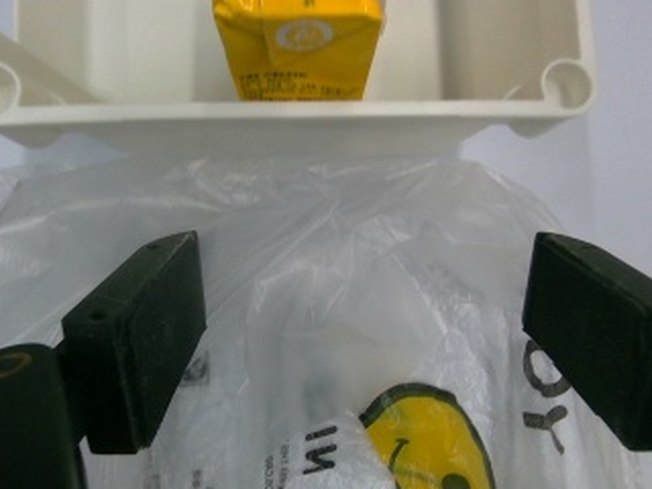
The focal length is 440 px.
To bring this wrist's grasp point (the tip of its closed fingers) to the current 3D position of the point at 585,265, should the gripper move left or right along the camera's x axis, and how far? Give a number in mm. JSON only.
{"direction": "right", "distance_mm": 33}

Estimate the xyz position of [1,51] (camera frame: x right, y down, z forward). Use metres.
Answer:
(-0.101, -0.060, 0.139)

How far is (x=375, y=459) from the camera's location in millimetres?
196

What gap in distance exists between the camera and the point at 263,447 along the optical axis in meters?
0.194

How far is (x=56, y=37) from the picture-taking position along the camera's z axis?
0.194 m

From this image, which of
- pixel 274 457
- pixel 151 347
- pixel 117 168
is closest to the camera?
pixel 151 347

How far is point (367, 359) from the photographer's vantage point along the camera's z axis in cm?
19.8

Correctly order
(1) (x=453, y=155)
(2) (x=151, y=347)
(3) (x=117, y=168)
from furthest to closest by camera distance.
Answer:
(1) (x=453, y=155) > (3) (x=117, y=168) > (2) (x=151, y=347)

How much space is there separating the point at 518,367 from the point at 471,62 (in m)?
0.144

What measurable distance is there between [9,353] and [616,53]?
280 mm

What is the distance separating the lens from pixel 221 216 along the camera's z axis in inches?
5.73

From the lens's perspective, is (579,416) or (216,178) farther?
(579,416)

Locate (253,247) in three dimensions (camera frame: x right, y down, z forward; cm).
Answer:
(-2.5, 0.1, 15.6)

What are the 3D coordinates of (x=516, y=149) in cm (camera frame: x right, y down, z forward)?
(9.5, -4.7, 21.7)

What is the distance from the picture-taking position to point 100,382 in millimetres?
68

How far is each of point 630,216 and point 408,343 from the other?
0.130 metres

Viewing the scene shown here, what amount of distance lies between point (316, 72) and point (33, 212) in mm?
95

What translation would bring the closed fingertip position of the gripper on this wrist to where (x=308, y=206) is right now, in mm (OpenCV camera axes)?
(-18, -19, 42)

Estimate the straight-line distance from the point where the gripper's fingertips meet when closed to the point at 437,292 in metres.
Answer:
0.099

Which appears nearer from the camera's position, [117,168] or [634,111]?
[117,168]

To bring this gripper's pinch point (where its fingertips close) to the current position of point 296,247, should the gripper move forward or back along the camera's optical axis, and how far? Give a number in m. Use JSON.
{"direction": "forward", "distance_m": 0.046}

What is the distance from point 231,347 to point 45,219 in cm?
9.2

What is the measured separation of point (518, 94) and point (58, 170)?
0.154 m

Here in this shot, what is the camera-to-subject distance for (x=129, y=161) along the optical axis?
14.3 cm

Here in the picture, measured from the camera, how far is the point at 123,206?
0.452ft

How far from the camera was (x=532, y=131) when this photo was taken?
14.7 cm

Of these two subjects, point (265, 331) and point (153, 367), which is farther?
point (265, 331)
